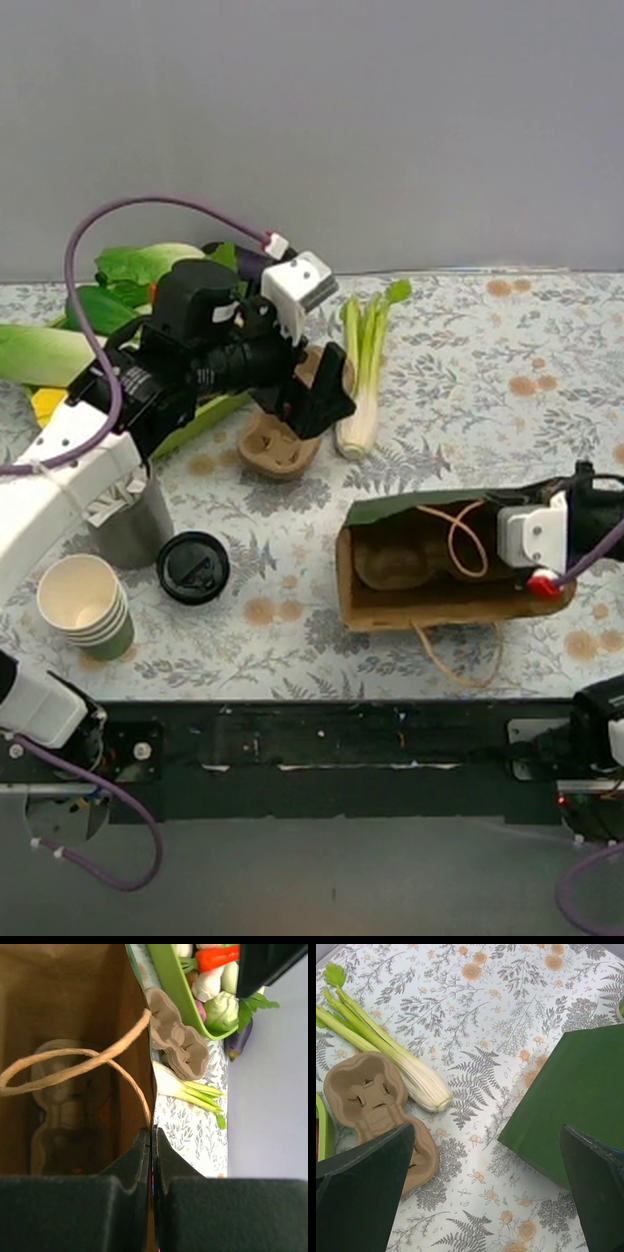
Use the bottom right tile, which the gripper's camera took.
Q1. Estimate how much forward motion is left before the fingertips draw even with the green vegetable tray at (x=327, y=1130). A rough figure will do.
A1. approximately 10 cm

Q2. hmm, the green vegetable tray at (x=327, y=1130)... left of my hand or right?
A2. left

